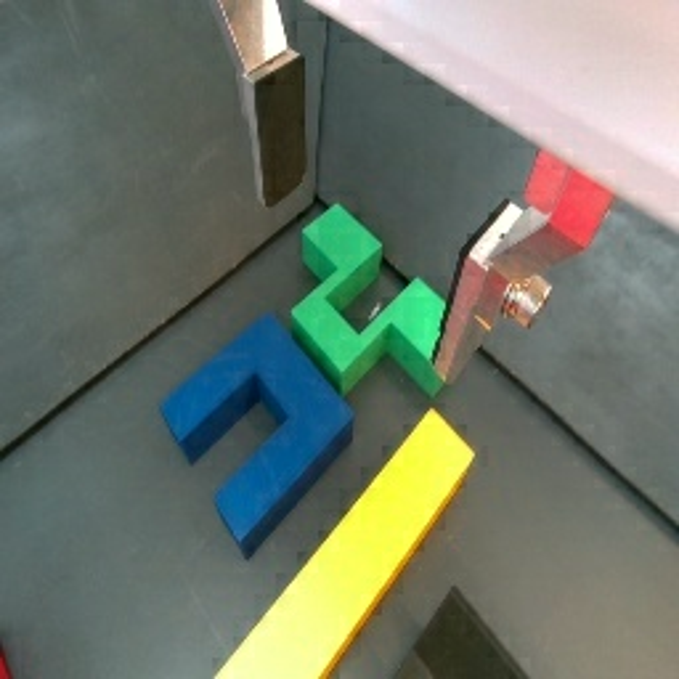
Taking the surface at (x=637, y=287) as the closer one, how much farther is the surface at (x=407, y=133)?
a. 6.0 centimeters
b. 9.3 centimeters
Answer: b
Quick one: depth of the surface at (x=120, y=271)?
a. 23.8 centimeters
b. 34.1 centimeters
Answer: b
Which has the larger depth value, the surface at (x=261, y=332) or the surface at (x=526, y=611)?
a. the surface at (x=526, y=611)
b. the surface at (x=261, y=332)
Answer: b
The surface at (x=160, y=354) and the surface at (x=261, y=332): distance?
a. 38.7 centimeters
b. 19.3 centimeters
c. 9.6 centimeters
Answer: c
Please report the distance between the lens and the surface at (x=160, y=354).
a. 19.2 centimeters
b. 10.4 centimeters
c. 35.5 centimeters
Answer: c
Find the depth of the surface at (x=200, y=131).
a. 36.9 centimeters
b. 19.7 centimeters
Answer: a
